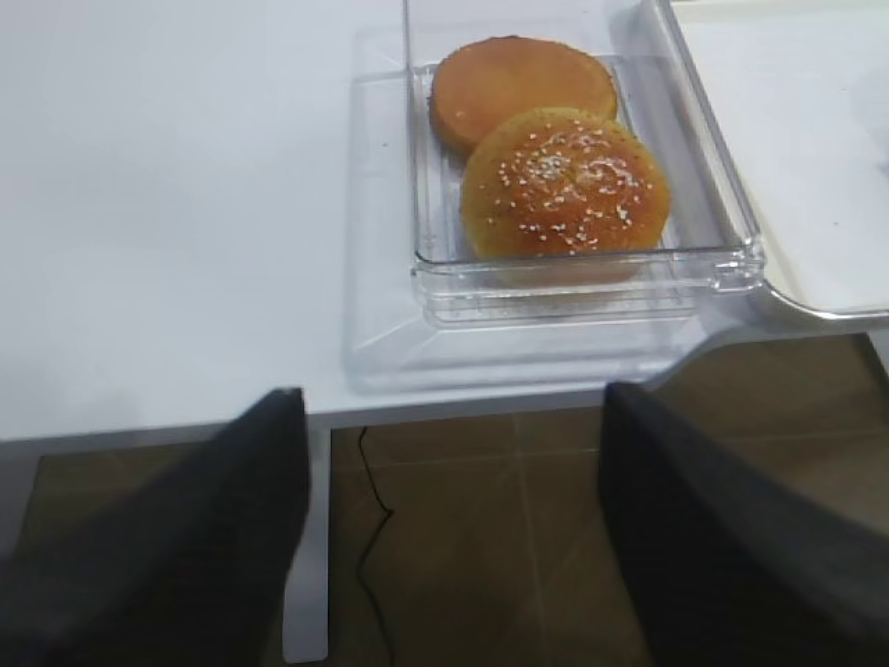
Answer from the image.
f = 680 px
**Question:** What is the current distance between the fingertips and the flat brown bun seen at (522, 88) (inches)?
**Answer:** The gap is 10.6 inches.

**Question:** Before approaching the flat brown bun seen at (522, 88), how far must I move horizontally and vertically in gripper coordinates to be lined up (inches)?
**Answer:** Shift 1.6 inches right and 1.7 inches up.

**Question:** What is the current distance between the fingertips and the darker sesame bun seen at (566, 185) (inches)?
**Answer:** The gap is 7.0 inches.

